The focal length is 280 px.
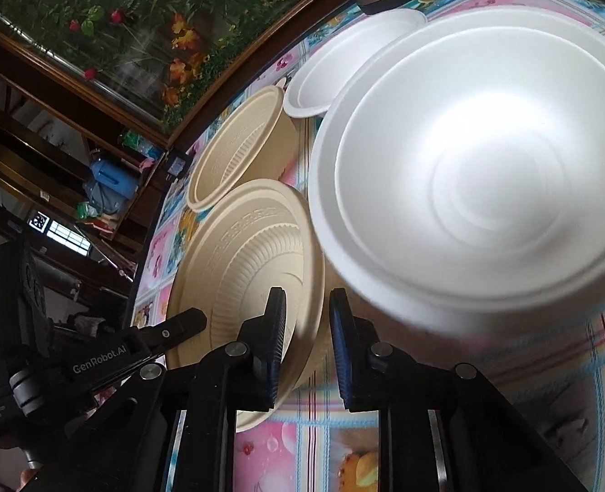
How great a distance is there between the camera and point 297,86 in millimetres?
210

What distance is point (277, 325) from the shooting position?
96 millimetres

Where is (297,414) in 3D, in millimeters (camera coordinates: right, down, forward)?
(-3, 94, 136)

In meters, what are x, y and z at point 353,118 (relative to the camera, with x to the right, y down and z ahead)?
(0.025, -0.063, 0.127)

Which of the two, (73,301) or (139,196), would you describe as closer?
(139,196)

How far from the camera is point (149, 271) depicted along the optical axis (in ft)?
1.501

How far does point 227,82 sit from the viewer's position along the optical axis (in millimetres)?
1069

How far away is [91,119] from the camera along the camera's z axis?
3.849ft

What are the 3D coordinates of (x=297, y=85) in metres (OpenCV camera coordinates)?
(-0.005, -0.137, 0.212)

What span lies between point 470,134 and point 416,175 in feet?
0.134

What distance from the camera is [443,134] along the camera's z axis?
0.132 metres

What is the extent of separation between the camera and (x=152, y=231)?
563 mm

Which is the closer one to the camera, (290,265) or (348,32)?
(290,265)

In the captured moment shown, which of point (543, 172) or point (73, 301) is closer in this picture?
point (543, 172)

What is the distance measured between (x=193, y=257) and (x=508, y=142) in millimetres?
214

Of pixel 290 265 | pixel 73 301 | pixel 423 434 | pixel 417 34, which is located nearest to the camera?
pixel 423 434

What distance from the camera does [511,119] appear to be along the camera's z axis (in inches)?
4.14

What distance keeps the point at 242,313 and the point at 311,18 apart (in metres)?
1.132

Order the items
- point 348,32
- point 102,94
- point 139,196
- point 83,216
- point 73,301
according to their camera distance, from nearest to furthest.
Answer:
point 348,32
point 102,94
point 139,196
point 83,216
point 73,301

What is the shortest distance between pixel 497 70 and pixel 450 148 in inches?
2.11

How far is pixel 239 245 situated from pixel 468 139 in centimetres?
16.0

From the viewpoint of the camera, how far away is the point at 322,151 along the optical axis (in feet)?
0.402

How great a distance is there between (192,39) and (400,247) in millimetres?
1312
